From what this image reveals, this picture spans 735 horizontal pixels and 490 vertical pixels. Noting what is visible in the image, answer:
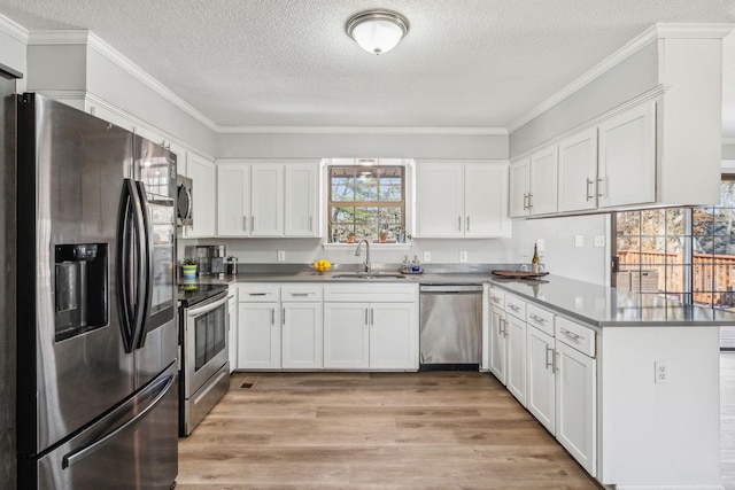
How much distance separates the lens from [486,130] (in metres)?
4.35

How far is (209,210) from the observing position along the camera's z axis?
4031 mm

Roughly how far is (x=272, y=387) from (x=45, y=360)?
8.01 feet

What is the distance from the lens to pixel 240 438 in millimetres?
2646

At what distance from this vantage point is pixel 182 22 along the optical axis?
2.22m

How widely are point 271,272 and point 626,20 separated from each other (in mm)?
3641

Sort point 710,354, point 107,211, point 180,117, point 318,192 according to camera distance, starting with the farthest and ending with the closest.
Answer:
1. point 318,192
2. point 180,117
3. point 710,354
4. point 107,211

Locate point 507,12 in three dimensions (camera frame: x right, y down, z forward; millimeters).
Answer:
(719, -1201, 2094)

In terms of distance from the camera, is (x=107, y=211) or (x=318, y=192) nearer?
(x=107, y=211)

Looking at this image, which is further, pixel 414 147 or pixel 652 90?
pixel 414 147

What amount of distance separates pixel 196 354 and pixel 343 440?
117 centimetres

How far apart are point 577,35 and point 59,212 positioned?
2660 millimetres

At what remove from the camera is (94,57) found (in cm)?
243

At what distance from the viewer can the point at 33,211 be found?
1242 mm

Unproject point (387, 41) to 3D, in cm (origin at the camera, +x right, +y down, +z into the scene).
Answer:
(11, -110, 221)

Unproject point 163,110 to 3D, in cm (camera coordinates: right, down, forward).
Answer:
(-162, -107, 322)

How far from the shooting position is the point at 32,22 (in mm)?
2232

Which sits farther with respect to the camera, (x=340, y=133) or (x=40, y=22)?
(x=340, y=133)

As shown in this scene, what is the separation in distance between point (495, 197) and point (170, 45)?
3214 mm

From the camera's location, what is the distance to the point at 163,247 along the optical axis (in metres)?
1.95

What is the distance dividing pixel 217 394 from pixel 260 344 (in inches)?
28.0

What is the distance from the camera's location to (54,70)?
2355 millimetres

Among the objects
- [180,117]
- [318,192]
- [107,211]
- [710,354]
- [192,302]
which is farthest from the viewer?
[318,192]
